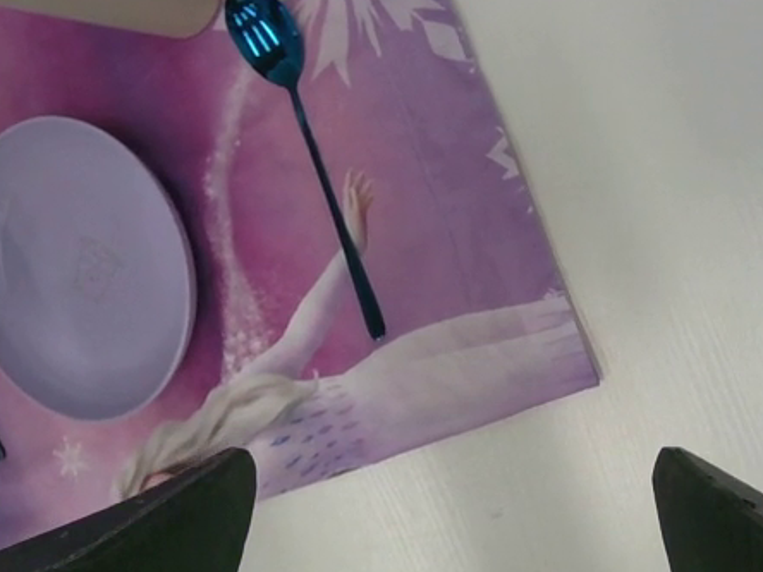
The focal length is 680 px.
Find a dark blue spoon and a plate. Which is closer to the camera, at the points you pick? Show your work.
Dark blue spoon: at (260, 24), depth ≈ 36.3 cm
Plate: at (74, 248), depth ≈ 45.7 cm
Depths: 36.3 < 45.7
Answer: dark blue spoon
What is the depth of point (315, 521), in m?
0.447
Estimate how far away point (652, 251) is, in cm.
34.5
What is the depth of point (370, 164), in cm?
38.1
